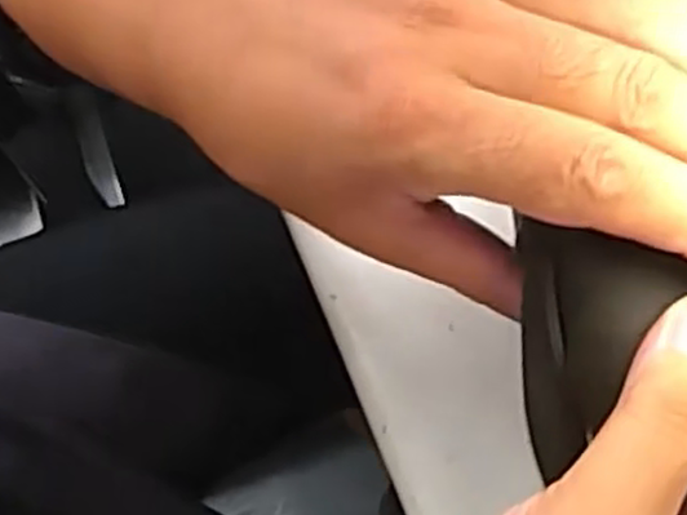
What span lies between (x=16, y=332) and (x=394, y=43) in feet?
1.140

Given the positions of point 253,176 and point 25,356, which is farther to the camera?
point 25,356

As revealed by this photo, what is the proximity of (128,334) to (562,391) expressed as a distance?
1.037 ft

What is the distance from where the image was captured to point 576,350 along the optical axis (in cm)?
22.3

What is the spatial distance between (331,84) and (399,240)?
53 millimetres

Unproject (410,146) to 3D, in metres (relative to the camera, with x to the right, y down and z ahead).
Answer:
(0.015, -0.023, 0.205)

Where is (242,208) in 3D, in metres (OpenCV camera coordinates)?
(-0.055, -0.025, 0.532)

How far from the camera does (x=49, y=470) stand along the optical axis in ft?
1.597

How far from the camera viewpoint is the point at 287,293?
19.63 inches

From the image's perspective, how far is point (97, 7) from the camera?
266mm

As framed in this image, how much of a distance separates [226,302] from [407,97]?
0.311 metres

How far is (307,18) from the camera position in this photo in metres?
0.228

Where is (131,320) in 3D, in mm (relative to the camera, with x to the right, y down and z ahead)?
(-110, 35, 497)

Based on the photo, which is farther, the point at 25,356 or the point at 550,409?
the point at 25,356

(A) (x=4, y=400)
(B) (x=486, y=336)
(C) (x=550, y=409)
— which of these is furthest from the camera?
(A) (x=4, y=400)

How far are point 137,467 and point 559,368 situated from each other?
0.329 metres

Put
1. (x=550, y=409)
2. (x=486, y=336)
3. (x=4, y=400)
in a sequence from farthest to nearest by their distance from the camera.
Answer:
1. (x=4, y=400)
2. (x=486, y=336)
3. (x=550, y=409)

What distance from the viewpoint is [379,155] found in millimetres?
212

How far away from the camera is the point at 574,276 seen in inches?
8.71

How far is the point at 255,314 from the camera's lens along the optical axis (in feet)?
1.630

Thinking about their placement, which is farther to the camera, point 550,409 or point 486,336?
point 486,336

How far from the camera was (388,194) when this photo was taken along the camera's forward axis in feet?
0.782

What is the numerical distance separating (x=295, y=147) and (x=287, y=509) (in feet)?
3.097
